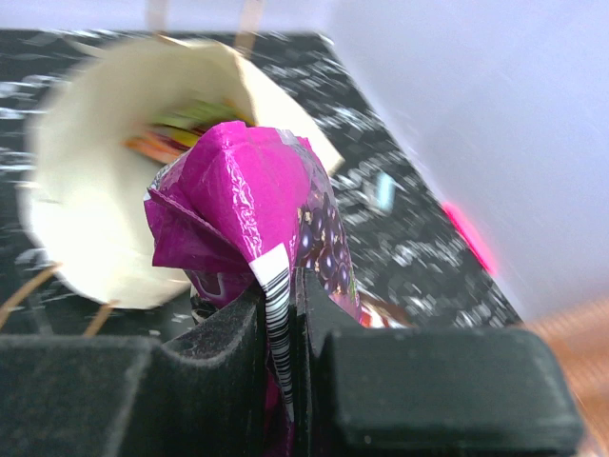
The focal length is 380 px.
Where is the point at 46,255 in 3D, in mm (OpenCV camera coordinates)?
(-298, 27, 426)

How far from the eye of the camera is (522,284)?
71.7 cm

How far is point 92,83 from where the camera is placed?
1.184 ft

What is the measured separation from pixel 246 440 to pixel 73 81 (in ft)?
1.22

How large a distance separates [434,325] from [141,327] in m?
0.45

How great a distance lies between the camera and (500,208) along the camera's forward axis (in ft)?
2.33

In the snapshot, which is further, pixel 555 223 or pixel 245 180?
pixel 555 223

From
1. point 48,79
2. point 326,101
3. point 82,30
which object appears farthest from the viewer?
point 326,101

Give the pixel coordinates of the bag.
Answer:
(86, 190)

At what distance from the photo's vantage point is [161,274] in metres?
0.44

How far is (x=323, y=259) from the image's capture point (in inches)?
6.17

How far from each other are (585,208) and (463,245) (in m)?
0.21

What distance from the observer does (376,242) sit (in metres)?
0.66

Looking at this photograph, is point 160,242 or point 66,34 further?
point 66,34

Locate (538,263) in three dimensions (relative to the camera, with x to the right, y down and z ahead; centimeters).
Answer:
(43.1, 5.8, 68.6)

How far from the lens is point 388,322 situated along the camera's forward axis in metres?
0.50

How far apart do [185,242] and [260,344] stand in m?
0.05

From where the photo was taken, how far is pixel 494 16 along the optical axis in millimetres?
627
